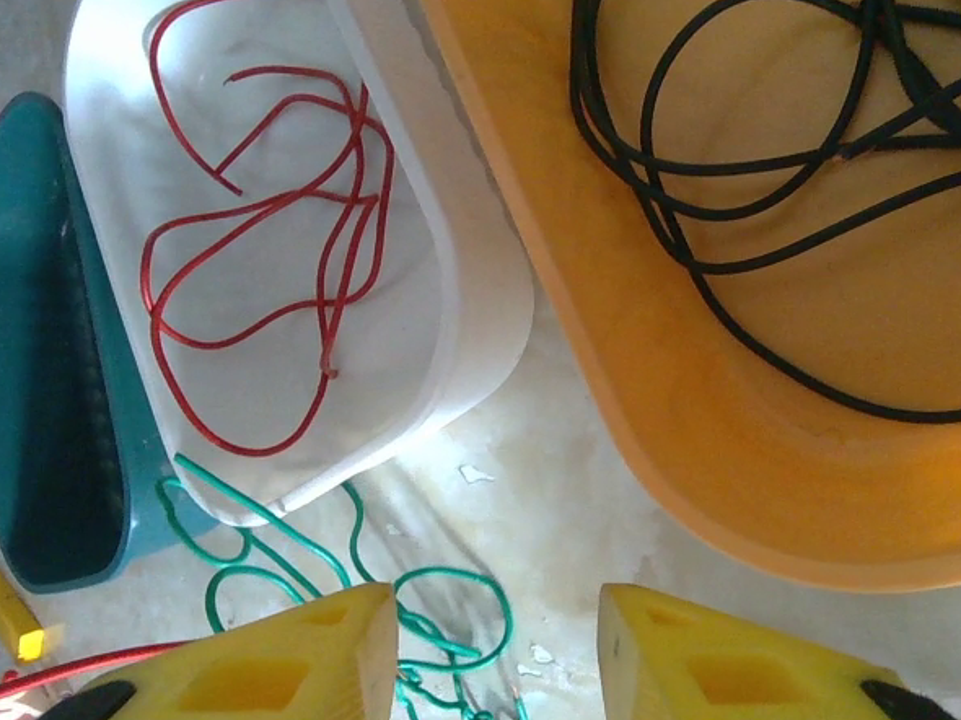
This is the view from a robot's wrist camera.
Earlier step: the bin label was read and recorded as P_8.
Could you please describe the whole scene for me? A white container holding red cable sits between a dark teal container on the left and a large orange one with black cable on the right. Green cable lies loose on the pale surface below, and part of a red cable shows at the lower left. Two yellow gripper fingers reach in from the bottom of the view.
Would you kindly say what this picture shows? The picture shows coloured cables in and around plastic containers, with two yellow gripper fingers at the bottom edge.
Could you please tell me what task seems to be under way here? It looks like cables are being sorted into bins by colour.
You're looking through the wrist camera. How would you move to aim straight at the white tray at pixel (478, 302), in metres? 0.005 metres to the left / 0.013 metres up.
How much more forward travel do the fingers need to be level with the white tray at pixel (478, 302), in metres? Around 0.100 metres.
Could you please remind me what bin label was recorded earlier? The bin label recorded earlier was P_8.
